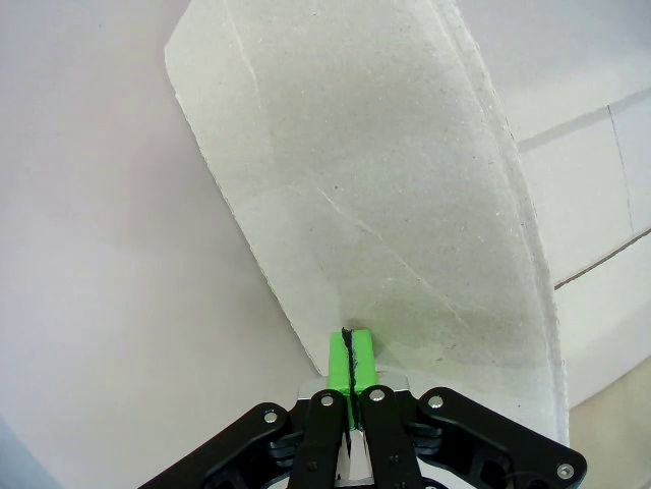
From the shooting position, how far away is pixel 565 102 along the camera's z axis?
0.167 m

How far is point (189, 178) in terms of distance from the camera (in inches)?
7.31

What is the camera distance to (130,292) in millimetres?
207

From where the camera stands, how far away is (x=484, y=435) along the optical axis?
8.1 centimetres

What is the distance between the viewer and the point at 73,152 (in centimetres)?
18.1

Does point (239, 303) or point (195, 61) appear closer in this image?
point (195, 61)

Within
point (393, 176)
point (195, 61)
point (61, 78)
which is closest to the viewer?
point (393, 176)

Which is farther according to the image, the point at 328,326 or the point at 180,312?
the point at 180,312

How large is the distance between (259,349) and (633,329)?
28.0cm

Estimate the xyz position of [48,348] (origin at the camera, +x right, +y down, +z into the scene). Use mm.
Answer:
(-217, 79, 225)

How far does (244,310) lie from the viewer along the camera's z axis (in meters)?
0.208

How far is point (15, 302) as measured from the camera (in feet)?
0.702

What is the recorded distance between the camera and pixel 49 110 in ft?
0.565

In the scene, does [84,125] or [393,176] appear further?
[84,125]

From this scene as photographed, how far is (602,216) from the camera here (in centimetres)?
18.6

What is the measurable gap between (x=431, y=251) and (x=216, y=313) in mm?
142

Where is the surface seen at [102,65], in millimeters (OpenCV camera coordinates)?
(-127, -104, 166)

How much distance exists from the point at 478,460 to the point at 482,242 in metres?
0.062

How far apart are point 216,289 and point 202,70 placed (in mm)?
119

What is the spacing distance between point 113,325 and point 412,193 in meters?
0.210

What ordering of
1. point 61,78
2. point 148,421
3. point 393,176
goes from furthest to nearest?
point 148,421 > point 61,78 > point 393,176

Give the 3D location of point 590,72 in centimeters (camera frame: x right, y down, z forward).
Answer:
(15.9, -10.5, 16.0)

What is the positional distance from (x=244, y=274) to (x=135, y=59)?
0.449 ft
